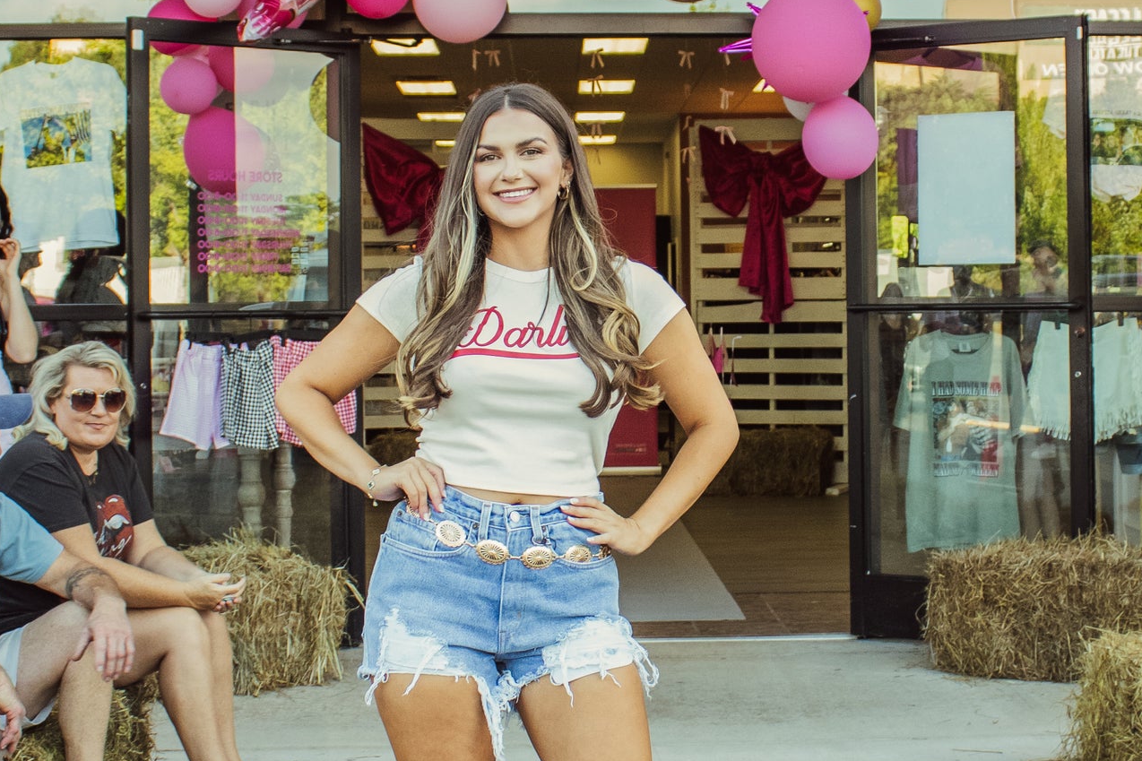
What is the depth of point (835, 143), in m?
6.332
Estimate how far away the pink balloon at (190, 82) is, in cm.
671.5
